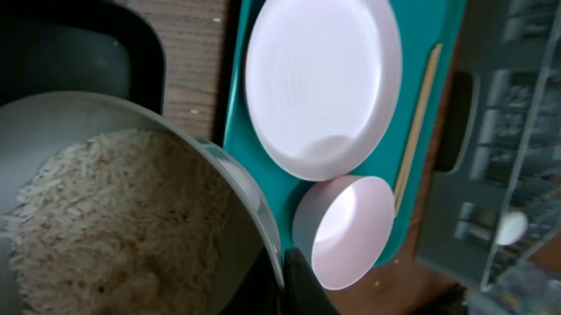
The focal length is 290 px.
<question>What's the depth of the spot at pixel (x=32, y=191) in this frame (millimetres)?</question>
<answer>117 mm.</answer>
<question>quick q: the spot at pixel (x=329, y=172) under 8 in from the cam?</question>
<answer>Nope.</answer>
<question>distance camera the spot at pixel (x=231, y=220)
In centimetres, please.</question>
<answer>11.7 cm.</answer>
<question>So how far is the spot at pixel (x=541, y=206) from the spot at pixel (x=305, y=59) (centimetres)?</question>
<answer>59.2 cm.</answer>
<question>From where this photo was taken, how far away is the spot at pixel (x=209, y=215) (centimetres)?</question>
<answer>12.2 cm.</answer>
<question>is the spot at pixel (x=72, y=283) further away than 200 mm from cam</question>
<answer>Nope.</answer>
